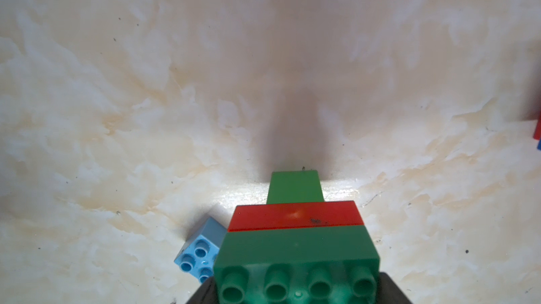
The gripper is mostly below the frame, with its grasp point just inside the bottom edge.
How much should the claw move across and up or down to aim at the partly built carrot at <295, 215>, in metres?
0.003 m left and 0.021 m up, then it's aligned.
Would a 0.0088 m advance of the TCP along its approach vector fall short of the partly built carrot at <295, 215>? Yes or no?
Yes
